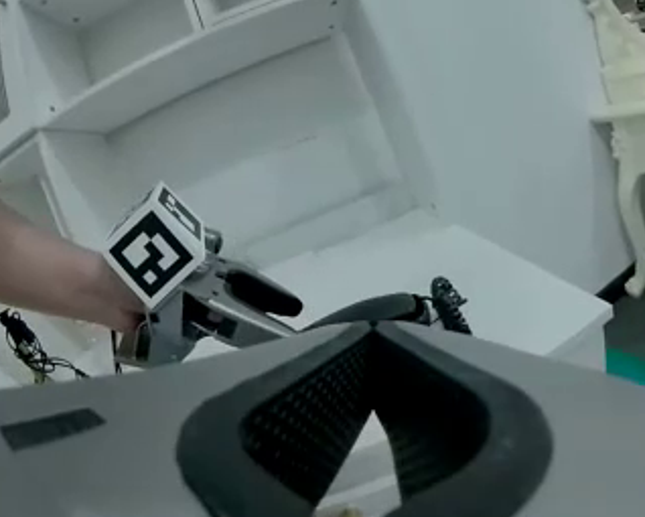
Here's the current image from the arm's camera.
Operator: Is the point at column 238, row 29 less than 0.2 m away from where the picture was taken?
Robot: No
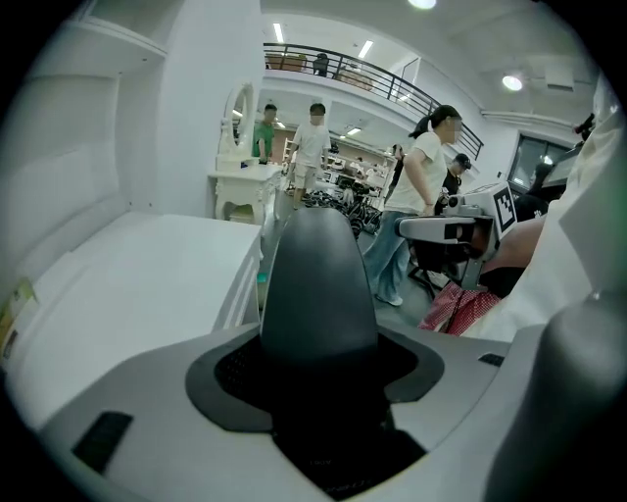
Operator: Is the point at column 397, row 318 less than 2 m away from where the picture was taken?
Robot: Yes
